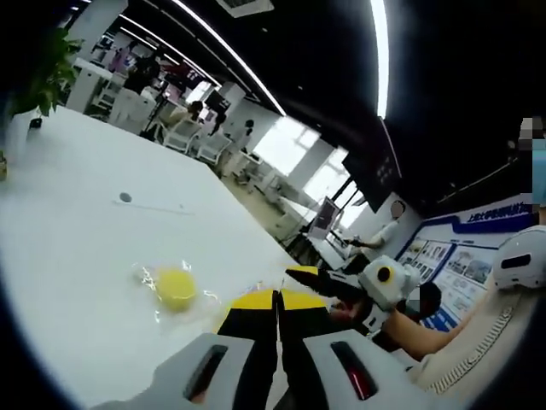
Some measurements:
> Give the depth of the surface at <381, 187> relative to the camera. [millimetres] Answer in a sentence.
Along the camera's viewing axis, the surface at <381, 187> is 1040 millimetres out.
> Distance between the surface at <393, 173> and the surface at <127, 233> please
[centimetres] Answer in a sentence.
Between the surface at <393, 173> and the surface at <127, 233>, the distance is 137.2 centimetres.
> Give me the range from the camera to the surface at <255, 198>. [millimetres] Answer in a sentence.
The surface at <255, 198> has a depth from the camera of 4738 millimetres.
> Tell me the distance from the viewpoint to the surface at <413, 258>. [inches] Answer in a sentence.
The surface at <413, 258> has a depth from the camera of 106.0 inches.
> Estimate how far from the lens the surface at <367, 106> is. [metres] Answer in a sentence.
The surface at <367, 106> sits 2.502 metres from the camera.
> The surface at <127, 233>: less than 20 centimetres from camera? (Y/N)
N
